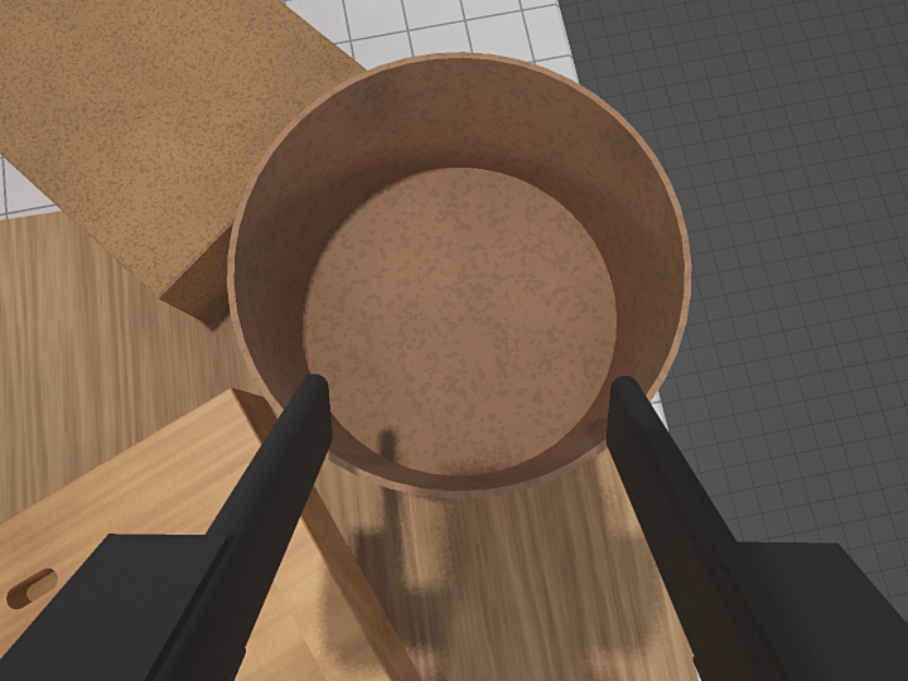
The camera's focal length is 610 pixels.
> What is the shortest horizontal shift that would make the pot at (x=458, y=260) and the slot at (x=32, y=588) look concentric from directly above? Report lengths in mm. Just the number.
158
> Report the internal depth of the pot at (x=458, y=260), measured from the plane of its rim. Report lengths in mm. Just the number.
66
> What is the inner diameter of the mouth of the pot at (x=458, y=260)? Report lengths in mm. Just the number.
122
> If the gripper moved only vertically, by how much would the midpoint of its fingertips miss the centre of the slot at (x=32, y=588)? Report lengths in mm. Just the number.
139
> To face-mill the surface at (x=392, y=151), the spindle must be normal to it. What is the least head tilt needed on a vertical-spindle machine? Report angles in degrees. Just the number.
88
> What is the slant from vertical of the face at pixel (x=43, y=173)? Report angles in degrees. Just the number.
90
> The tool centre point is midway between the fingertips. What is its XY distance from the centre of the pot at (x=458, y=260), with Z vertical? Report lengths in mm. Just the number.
42
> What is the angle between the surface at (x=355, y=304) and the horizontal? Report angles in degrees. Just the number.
0
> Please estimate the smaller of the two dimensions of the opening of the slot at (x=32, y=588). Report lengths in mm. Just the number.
7
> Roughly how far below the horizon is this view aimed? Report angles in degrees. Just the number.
79
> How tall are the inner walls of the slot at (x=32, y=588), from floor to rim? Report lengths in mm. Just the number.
9
